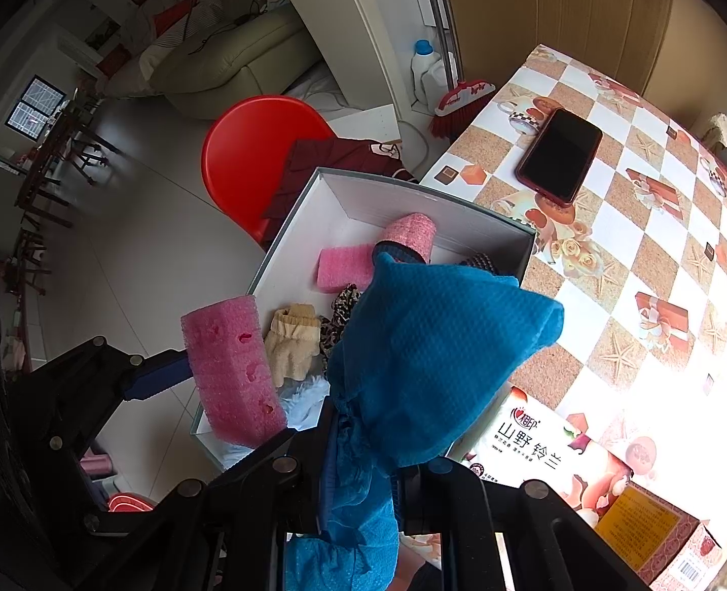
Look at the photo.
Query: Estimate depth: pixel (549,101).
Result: 32.5 cm
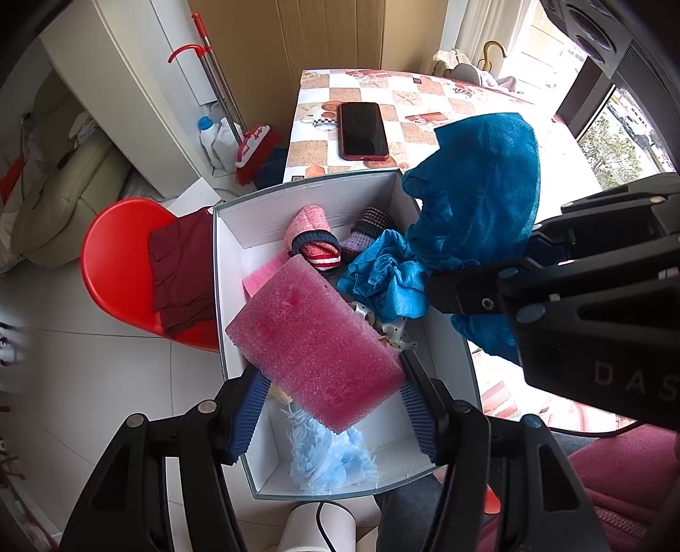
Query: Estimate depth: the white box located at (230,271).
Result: 26.0 cm
